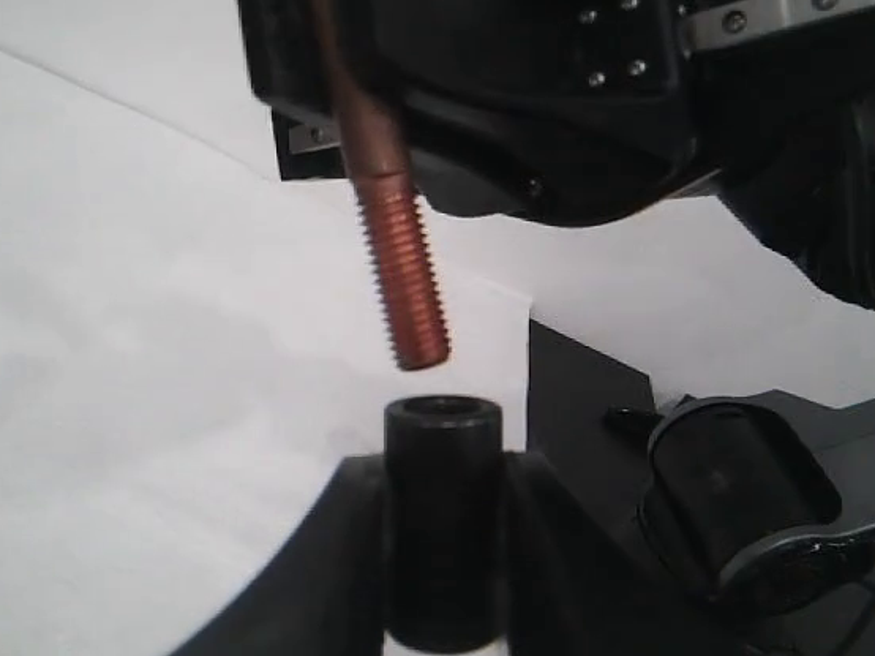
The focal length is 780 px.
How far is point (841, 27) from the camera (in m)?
0.150
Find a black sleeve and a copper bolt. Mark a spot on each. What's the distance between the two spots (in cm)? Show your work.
Black sleeve: pixel (443, 579), depth ≈ 10.6 cm
Copper bolt: pixel (397, 231), depth ≈ 12.4 cm
Gap across the image ≈ 4.9 cm
Depth gap = 12.4 − 10.6 = 1.8 cm
Total distance = √(gap across the image² + depth gap²) = √(4.9² + 1.8²) = 5.2 cm
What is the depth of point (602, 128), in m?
0.141
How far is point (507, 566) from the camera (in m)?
0.105
